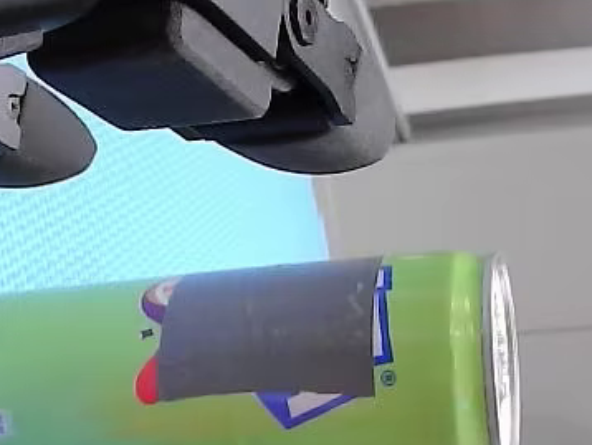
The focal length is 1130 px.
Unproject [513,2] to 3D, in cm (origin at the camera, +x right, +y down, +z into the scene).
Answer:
(54.1, -55.0, 264.2)

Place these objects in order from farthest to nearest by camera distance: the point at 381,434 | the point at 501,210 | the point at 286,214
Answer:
the point at 501,210 > the point at 286,214 > the point at 381,434

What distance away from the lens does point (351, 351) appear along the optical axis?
0.236m

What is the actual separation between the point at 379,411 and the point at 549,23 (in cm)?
253.7

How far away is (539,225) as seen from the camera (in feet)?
8.543

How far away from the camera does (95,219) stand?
375 millimetres

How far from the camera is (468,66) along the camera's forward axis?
2.698 meters

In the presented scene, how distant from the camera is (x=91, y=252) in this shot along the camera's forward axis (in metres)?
0.368

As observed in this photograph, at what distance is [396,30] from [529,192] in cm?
51.5

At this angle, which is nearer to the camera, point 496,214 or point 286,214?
point 286,214

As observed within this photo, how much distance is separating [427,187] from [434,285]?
242.8 cm

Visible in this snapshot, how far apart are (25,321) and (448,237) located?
242.0cm

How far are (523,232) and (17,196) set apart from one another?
2.373 meters

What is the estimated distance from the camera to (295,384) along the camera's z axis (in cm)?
23.8

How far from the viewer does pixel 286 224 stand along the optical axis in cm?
61.1

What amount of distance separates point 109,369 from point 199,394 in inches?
0.90

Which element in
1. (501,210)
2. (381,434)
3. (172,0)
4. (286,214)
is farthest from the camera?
(501,210)

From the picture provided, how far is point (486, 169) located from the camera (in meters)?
2.619

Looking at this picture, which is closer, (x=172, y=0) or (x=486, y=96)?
(x=172, y=0)

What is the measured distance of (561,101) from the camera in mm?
2672

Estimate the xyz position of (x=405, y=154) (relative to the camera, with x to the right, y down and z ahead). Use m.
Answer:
(0.263, -0.164, 2.660)

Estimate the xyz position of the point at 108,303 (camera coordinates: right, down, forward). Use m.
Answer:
(-0.044, 0.019, 0.263)

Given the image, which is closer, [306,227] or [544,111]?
[306,227]
